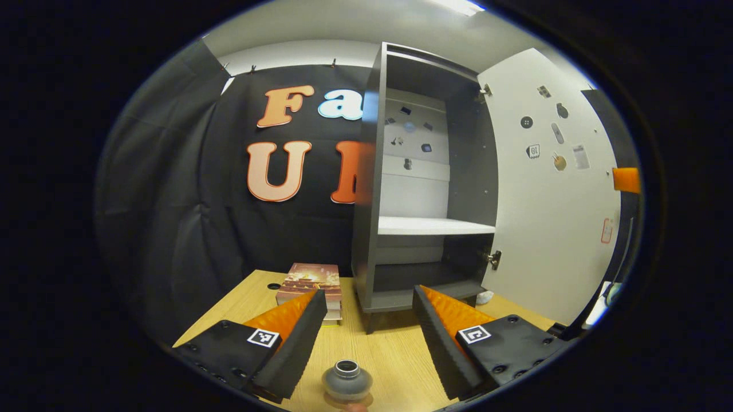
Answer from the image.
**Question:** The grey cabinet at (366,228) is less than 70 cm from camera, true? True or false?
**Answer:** true

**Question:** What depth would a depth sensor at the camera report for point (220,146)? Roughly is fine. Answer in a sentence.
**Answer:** The distance between the camera and point (220,146) comes out to 66 cm.

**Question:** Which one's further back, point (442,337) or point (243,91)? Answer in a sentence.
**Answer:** When point (442,337) and point (243,91) are compared by camera distance, the farther is point (243,91).

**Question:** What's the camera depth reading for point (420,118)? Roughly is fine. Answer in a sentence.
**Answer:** From where the picture was taken, point (420,118) is about 66 cm away.

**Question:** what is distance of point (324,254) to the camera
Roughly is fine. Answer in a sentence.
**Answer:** Point (324,254) is at a depth of 80 cm.

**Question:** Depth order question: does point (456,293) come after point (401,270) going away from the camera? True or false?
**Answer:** false

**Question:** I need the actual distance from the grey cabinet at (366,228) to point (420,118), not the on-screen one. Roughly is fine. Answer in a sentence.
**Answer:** The distance separating the grey cabinet at (366,228) and point (420,118) is roughly 60 cm.

